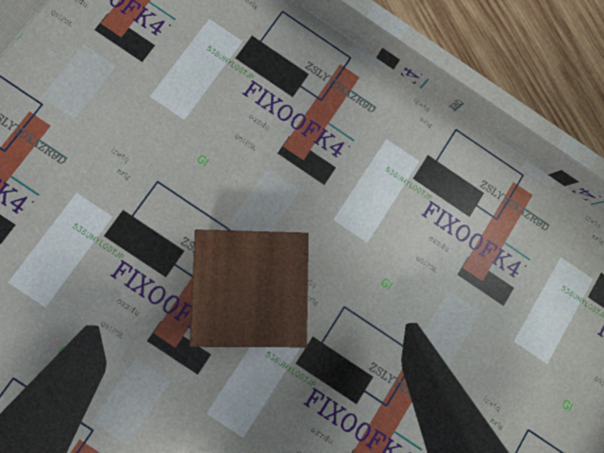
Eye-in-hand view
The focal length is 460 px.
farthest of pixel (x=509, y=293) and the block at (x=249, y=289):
pixel (x=509, y=293)
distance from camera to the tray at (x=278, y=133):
150 mm
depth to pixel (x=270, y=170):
149 mm
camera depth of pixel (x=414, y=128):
156 mm
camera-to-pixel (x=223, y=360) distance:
140 mm
